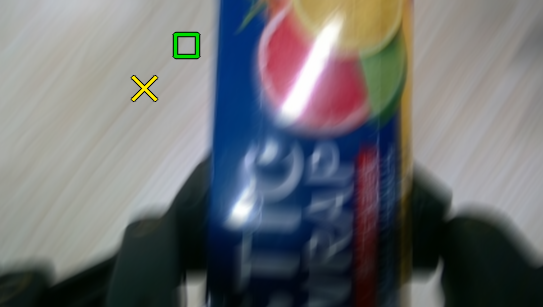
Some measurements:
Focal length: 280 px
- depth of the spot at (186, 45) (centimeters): 24
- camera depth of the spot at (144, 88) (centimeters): 23
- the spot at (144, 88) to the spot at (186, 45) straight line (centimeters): 5
